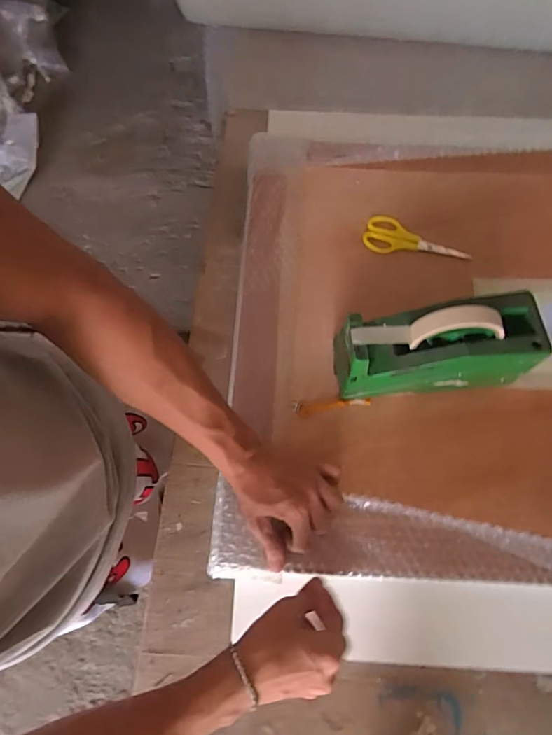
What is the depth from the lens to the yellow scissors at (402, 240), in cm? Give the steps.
Opposite edges: (366, 247), (468, 254)
True size across the view ≈ 13.7 cm
Size in pixels = √((468 − 366)² + (254 − 247)²) = 102 px
Focal length ≈ 430 px
Distance = focal length × true size ÷ size in pixels = 430 × 13.7 ÷ 102 = 57.8 cm
